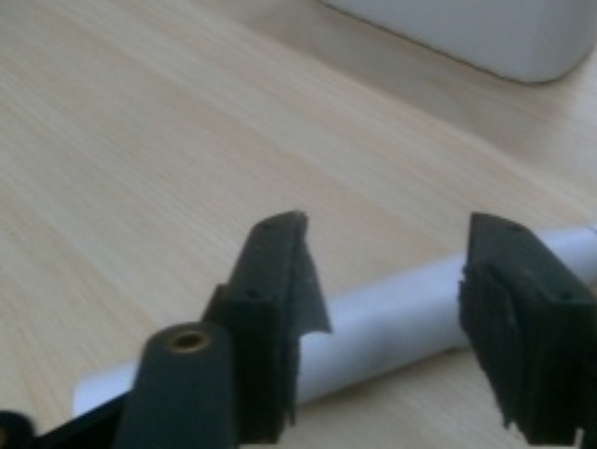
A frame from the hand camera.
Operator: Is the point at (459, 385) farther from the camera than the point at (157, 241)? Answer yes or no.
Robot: no
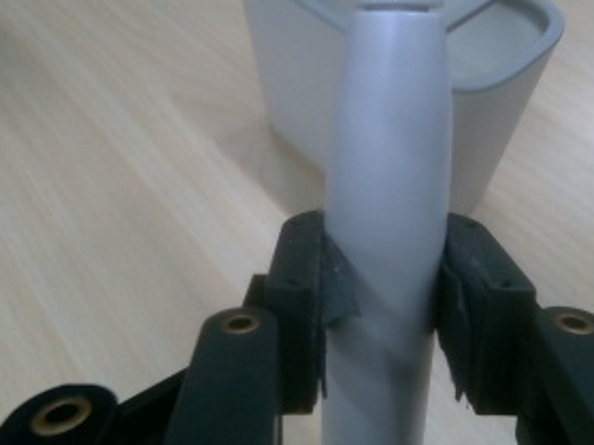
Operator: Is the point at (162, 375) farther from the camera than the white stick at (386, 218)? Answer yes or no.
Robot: yes
